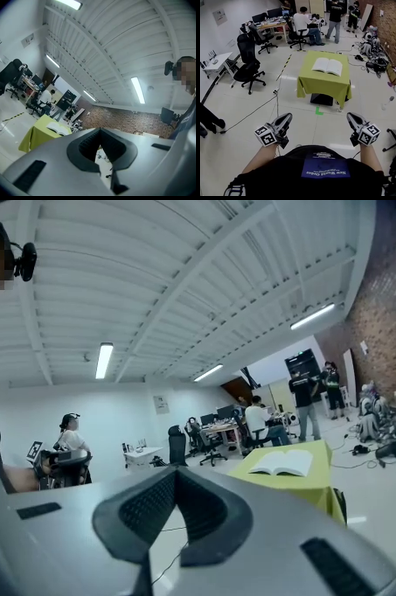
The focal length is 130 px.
- I need to know which is nearer the camera, the point at [53, 425] or the book at [285, 462].
- The book at [285, 462].
- Guess how far the point at [165, 459] is from the lens. Report lengths in m.
- 3.53 m.
- please estimate depth for the point at [182, 372]
Report lengths in m.
- 4.85 m.
- So which is further, the point at [96, 361] or the point at [138, 425]?
- The point at [138, 425].
- In the actual world, the point at [178, 383] is how far from the book at [285, 462] in m?
- 4.54 m.
- Along the viewing direction, how far away is the point at [178, 383] in m?
- 4.93 m.
- what is distance between the point at [165, 459] and the point at [138, 425]
Report lengths in m.
- 1.28 m.
